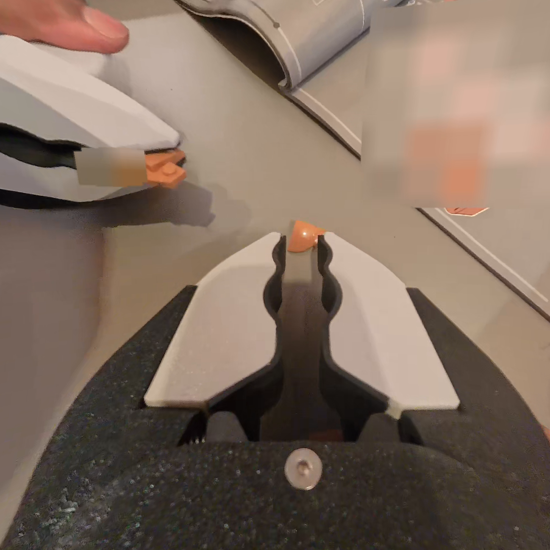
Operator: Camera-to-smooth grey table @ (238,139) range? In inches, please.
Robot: 7.3 inches
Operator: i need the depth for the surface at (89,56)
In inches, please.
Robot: 4.6 inches
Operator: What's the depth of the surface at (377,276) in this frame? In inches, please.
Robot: 3.8 inches
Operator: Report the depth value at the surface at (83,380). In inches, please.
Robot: 6.6 inches
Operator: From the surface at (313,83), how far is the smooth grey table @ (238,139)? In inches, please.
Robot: 2.2 inches
